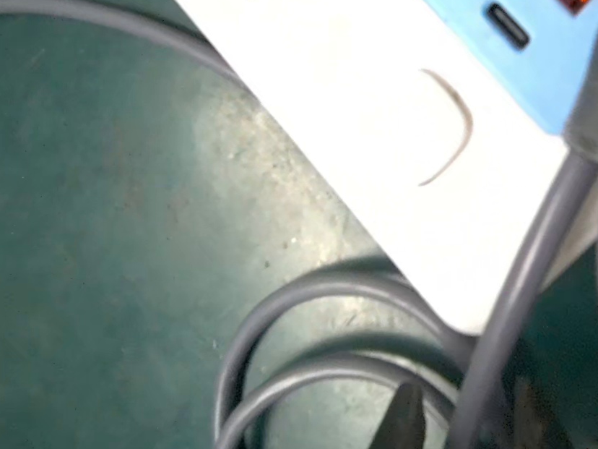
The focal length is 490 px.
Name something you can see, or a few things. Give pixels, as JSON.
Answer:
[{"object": "grey cable", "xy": [510, 306]}]

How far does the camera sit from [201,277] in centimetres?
14.6

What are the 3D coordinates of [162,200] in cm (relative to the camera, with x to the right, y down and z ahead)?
(-3.3, -0.7, 14.9)

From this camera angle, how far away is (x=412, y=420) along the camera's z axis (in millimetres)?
88

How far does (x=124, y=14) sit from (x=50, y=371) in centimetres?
9.9

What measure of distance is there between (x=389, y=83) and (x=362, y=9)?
13 mm

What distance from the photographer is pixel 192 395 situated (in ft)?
0.506

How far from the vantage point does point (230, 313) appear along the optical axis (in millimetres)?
143

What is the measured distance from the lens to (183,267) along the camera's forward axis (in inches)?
5.85

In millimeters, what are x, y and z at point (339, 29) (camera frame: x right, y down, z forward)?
(7, -32, 83)

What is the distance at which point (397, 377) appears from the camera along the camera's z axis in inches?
4.46

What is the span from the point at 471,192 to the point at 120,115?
0.354 feet

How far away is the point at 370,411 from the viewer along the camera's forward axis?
126 mm

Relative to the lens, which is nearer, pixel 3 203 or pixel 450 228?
pixel 450 228

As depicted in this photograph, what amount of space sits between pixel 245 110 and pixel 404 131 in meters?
0.060

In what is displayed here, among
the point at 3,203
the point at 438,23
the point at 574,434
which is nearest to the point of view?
the point at 438,23

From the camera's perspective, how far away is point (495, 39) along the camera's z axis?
67mm

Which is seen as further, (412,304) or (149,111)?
(149,111)
